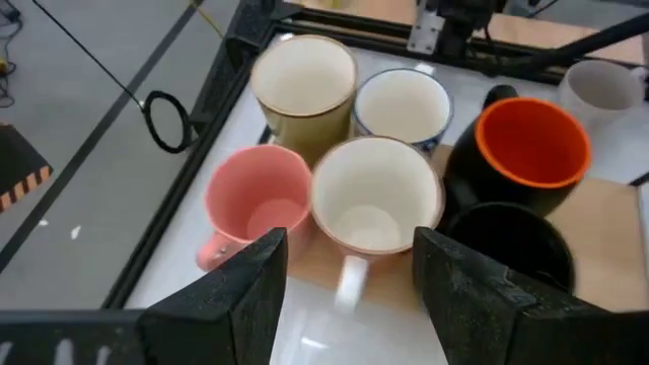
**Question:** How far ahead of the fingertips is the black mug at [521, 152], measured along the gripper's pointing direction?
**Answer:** 7.3 in

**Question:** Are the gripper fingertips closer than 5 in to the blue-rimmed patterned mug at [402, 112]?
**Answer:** nope

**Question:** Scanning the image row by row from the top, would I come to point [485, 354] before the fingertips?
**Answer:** nope

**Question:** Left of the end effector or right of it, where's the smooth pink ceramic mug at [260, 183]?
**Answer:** left

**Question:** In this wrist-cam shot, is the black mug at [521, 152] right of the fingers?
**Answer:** yep

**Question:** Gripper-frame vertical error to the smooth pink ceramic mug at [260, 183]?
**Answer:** down 1.8 in

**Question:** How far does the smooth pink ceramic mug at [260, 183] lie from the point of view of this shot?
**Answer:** 12.0 in

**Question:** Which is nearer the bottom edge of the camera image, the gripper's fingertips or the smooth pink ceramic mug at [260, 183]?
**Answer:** the gripper's fingertips

